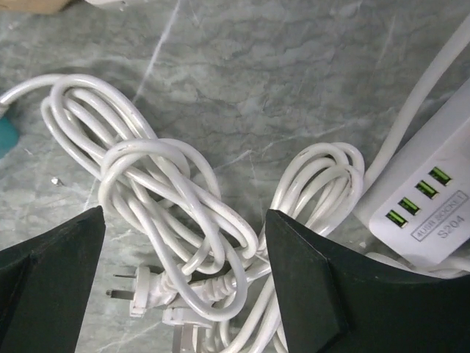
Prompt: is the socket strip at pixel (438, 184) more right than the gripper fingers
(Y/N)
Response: Y

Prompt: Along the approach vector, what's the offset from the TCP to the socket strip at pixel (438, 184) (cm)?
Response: about 2.6 cm

